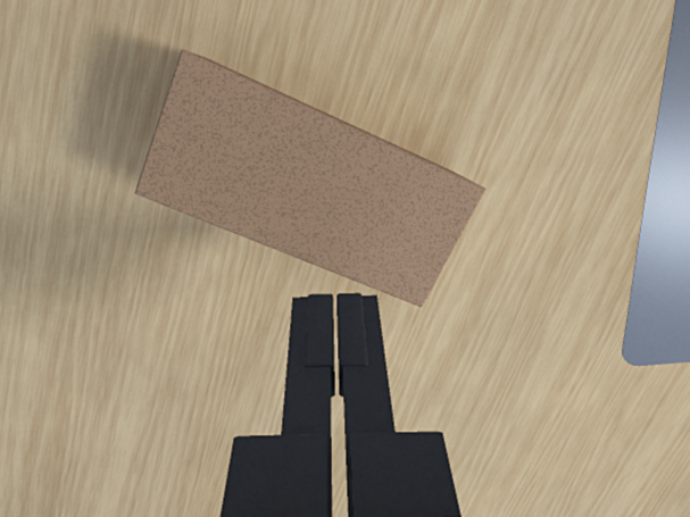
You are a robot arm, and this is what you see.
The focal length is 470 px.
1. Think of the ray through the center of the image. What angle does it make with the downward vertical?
about 20 degrees
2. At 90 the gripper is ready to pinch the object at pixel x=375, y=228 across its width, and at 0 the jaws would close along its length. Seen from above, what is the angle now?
about 25 degrees
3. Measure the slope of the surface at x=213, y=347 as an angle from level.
about 0 degrees
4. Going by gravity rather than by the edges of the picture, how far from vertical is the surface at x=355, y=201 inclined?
about 90 degrees
